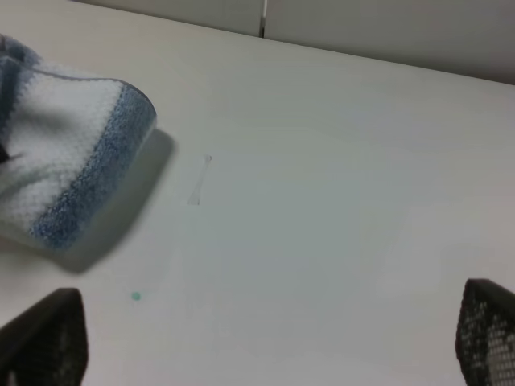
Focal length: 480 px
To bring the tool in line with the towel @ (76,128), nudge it left.
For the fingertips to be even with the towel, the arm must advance 31.4 cm.
